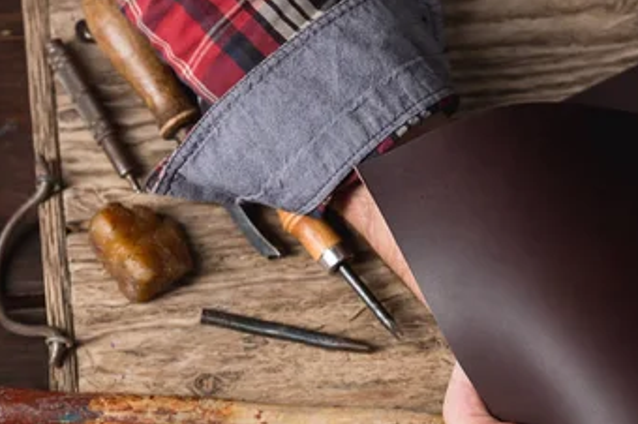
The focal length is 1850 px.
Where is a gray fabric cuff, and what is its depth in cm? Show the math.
Pixel: (318, 102)
Edges: (171, 196), (438, 15)
Apparent span = √((438 - 171)² + (196 - 15)²) = 323 px
Actual span ≈ 14.0 cm
Depth = focal length · actual span / apparent span = 1850 · 14.0 / 323 = 80.2 cm
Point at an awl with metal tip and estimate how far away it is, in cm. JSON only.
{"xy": [152, 85], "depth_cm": 83.6}
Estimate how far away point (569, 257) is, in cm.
71.1
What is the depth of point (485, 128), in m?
0.726
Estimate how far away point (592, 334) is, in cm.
70.3
